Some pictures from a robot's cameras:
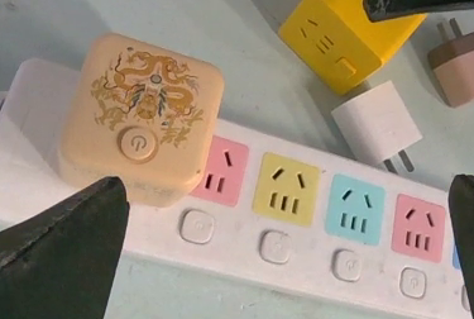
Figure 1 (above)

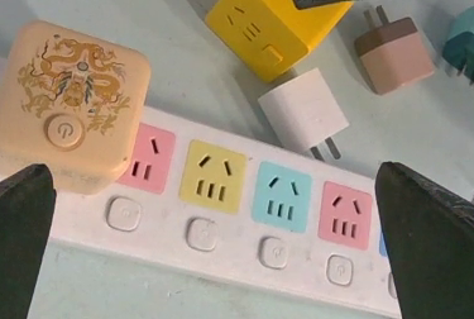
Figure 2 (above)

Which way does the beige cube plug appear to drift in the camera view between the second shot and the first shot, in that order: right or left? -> Right
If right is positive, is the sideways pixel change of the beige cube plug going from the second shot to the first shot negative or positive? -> Positive
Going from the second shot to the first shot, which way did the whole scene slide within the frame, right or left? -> Right
